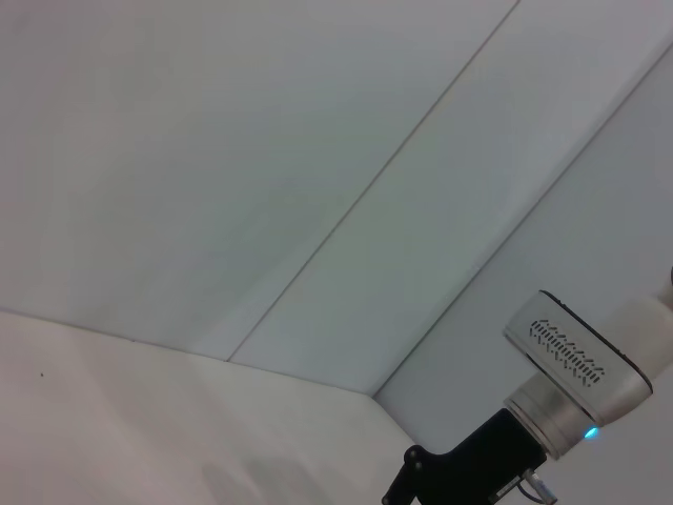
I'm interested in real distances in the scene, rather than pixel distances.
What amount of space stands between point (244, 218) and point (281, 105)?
11.0cm

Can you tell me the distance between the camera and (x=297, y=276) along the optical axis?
681mm

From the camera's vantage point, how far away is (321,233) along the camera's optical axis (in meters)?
0.662

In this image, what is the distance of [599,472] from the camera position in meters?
0.855

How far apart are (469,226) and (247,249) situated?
0.383 m

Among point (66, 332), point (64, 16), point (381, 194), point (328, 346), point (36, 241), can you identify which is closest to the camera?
point (64, 16)

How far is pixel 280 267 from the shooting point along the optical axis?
653 mm

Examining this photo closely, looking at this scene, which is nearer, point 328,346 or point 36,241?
point 36,241

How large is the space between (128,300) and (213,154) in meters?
0.148

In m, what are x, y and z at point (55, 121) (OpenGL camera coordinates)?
(-0.174, 0.085, -0.410)

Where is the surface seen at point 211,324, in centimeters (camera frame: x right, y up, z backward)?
(-11.8, -6.9, -63.9)

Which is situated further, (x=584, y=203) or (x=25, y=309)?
(x=584, y=203)

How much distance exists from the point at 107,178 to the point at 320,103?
0.189 m

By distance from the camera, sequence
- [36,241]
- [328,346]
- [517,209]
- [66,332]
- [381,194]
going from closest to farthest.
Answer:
[36,241], [66,332], [381,194], [328,346], [517,209]

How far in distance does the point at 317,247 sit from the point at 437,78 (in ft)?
0.684

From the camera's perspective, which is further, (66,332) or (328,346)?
(328,346)

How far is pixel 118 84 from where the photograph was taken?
420mm

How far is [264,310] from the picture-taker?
68.3 cm

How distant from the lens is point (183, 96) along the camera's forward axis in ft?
1.496

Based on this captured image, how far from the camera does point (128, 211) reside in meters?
0.489

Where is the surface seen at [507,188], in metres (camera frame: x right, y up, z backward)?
(0.242, 0.091, -0.878)

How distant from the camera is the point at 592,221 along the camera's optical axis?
92.7cm

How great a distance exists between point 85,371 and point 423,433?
0.604 m
